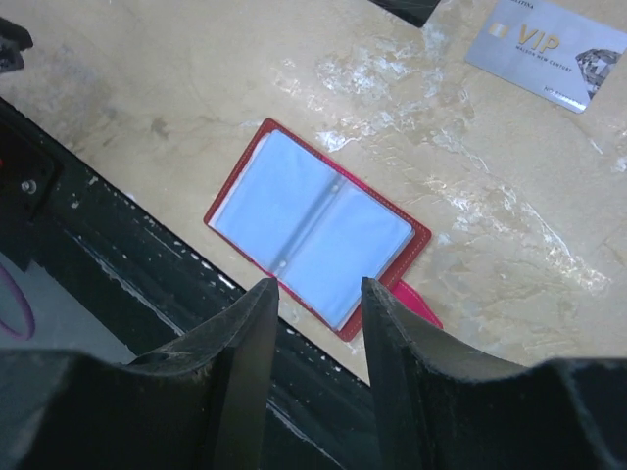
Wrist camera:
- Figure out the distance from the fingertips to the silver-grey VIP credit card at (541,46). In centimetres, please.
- About 23.2cm
